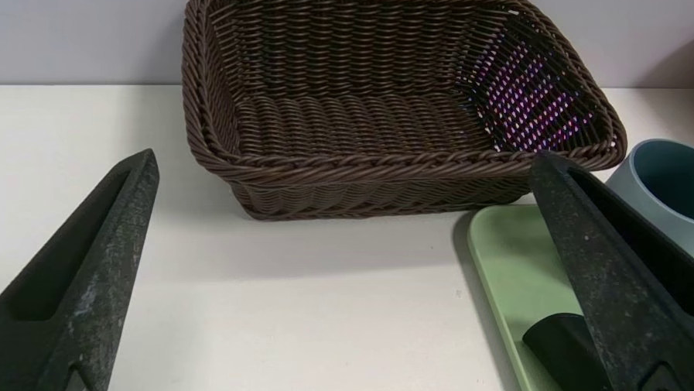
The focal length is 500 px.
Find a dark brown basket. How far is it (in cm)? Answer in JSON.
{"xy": [397, 169], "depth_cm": 29.7}
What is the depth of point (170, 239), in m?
0.364
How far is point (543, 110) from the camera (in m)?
0.402
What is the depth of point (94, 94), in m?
0.455
